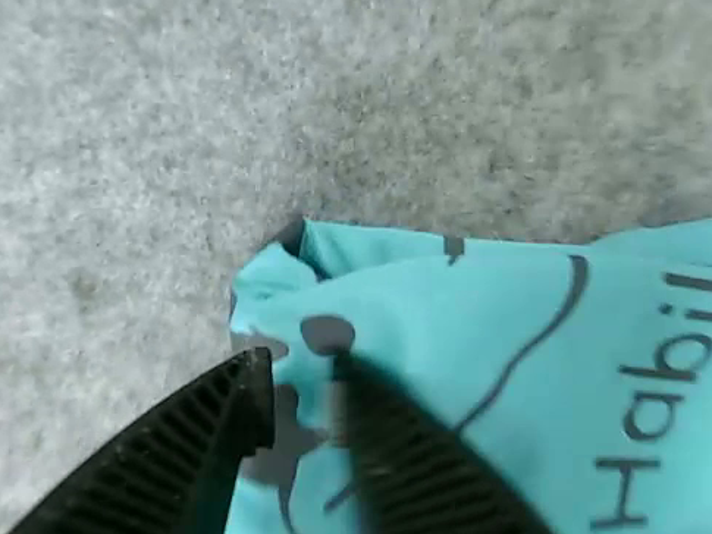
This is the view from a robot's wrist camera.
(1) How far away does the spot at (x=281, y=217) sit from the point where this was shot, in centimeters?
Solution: about 15 cm
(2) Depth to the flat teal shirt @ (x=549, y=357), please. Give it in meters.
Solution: about 0.13 m
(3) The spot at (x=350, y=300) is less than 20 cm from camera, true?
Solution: yes
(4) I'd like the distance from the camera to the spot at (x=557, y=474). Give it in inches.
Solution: about 5 in
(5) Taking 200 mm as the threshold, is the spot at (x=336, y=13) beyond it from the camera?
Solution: no
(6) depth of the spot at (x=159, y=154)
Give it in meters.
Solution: about 0.14 m
